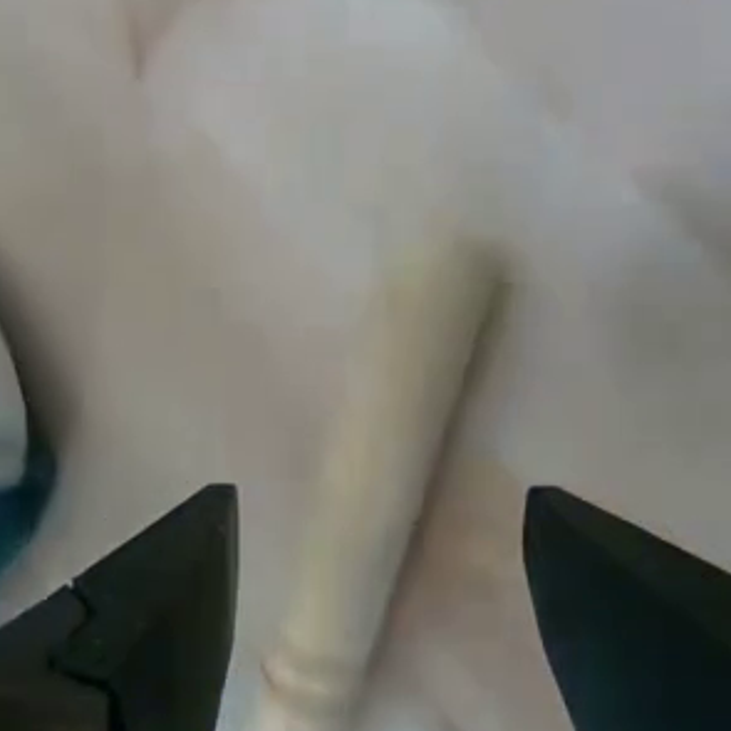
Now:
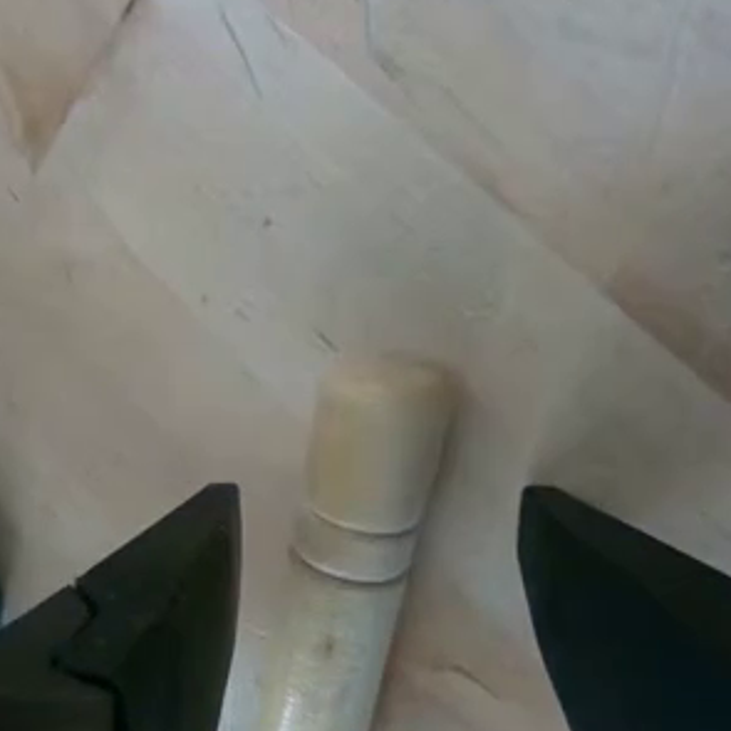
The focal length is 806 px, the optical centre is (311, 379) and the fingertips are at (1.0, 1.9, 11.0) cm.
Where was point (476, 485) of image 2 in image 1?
[517, 363]
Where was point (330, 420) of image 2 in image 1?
[382, 301]
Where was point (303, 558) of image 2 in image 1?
[342, 424]
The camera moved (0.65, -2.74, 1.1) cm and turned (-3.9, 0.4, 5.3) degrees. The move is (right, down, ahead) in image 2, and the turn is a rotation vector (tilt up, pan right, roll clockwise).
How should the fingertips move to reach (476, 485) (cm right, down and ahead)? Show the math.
Match in image 1: (517, 363)
Lens distortion: small
Without the rotation = (517, 363) rotated by (3.9, -0.4, -5.3) degrees = (507, 289)
Shift in y = 289 - 485 = -196 px
Pixels from centre = 289 - 379 = -90 px
Depth = (focal length × move down - pixels from centre × move ahead) / shift = (806 × (-2.74) - (-90) × 1.1) / (-196) = (-2208.44 - (-99)) / (-196) = -2109.44 / (-196) = 10.8 cm
Right of the camera = (x - centre x) × depth / focal length = (476 - 311) × 10.8 / 806 = 2.2 cm
Down from the camera = (y - centre y) × depth / focal length = (485 - 379) × 10.8 / 806 = 1.4 cm
From the fingertips = (right, down, depth) - fingertips = (2.2, 1.4, 10.8) - (1.0, 1.9, 11.0) = (1.2, -0.5, -0.2) cm
Between the fingers? yes
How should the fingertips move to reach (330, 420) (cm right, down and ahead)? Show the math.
Match in image 1: (382, 301)
Lens distortion: small
Without the rotation = (382, 301) rotated by (3.9, -0.4, -5.3) degrees = (367, 239)
Shift in y = 239 - 420 = -181 px
Pixels from centre = 239 - 379 = -140 px
Depth = (focal length × move down - pixels from centre × move ahead) / shift = (806 × (-2.74) - (-140) × 1.1) / (-181) = (-2208.44 - (-154)) / (-181) = -2054.44 / (-181) = 11.4 cm
Right of the camera = (x - centre x) × depth / focal length = (330 - 311) × 11.4 / 806 = 0.3 cm
Down from the camera = (y - centre y) × depth / focal length = (420 - 379) × 11.4 / 806 = 0.6 cm
From the fingertips = (right, down, depth) - fingertips = (0.3, 0.6, 11.4) - (1.0, 1.9, 11.0) = (-0.7, -1.3, 0.4) cm
Between the fingers? maybe
